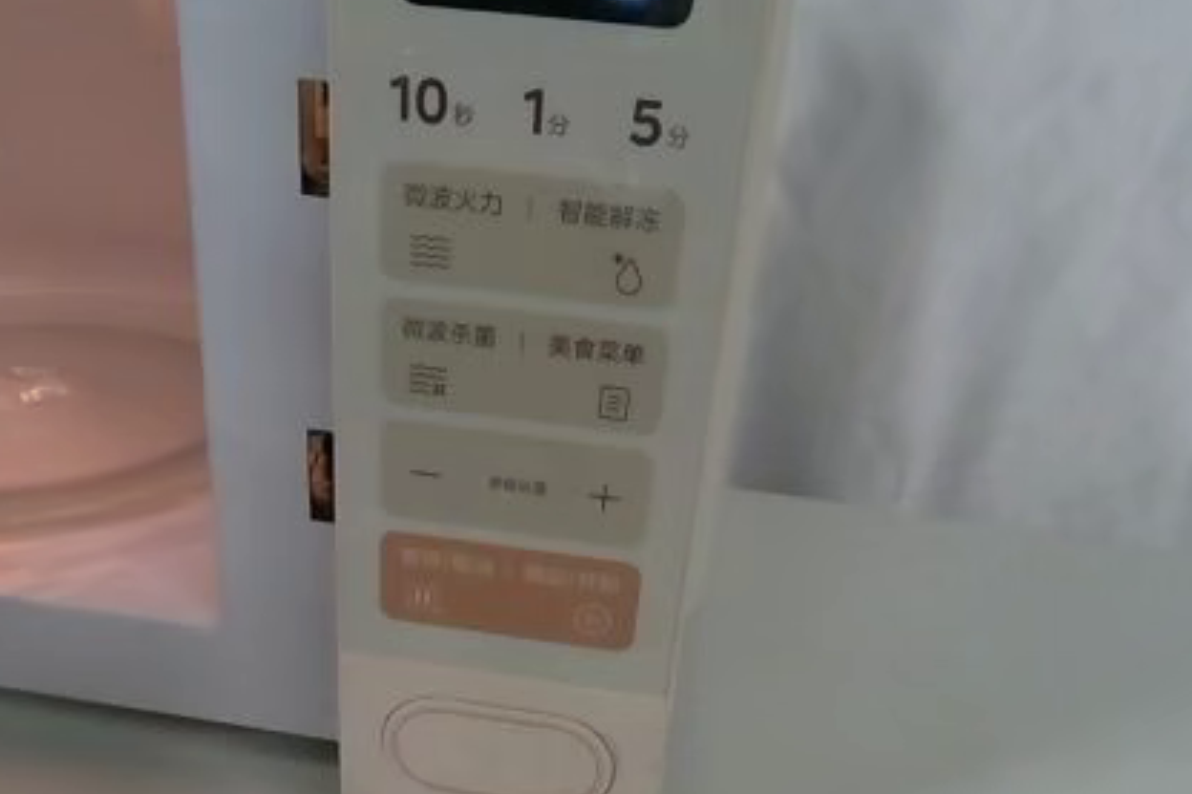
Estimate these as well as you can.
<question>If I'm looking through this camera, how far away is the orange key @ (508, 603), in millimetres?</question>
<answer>256</answer>
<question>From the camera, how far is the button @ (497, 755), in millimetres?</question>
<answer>278</answer>
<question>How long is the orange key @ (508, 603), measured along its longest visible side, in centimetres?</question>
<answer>5.8</answer>
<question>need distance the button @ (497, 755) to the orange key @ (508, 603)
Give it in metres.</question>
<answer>0.044</answer>
